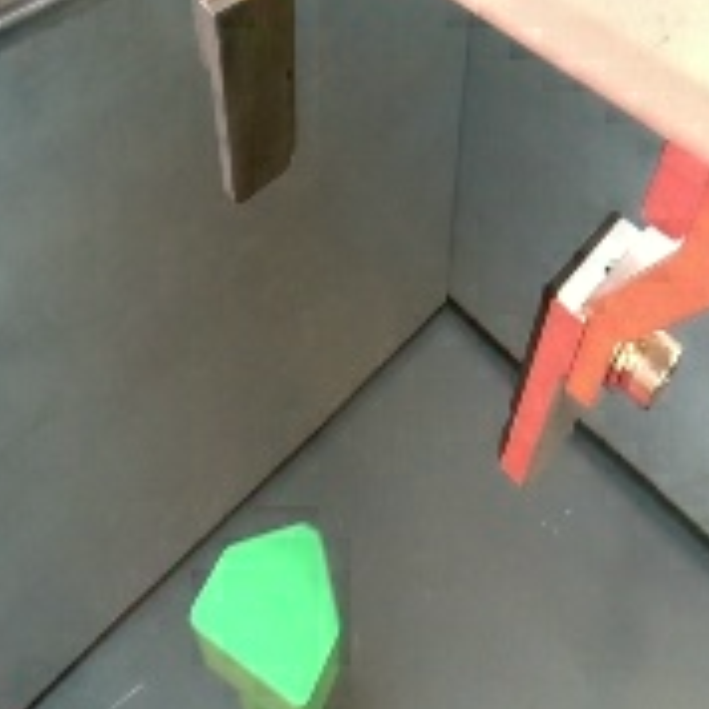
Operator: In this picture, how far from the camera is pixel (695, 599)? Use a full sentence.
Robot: From the viewpoint of this photo, pixel (695, 599) is 0.339 metres away.
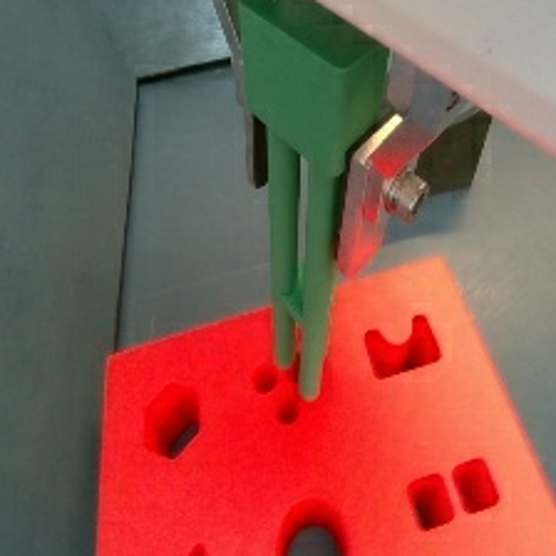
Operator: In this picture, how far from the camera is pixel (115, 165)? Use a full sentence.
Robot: From the viewpoint of this photo, pixel (115, 165) is 0.389 metres away.
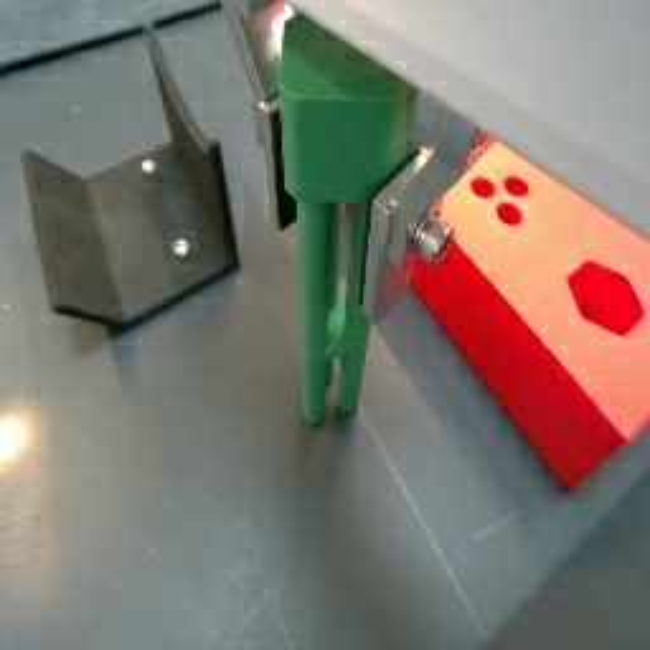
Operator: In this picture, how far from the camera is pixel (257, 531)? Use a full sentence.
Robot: From the viewpoint of this photo, pixel (257, 531) is 0.193 metres away.
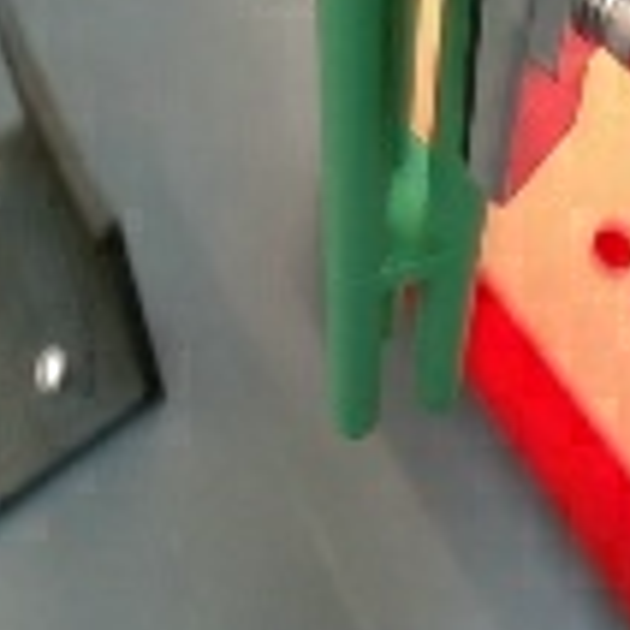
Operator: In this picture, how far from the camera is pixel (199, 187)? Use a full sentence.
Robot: From the viewpoint of this photo, pixel (199, 187) is 0.372 metres away.
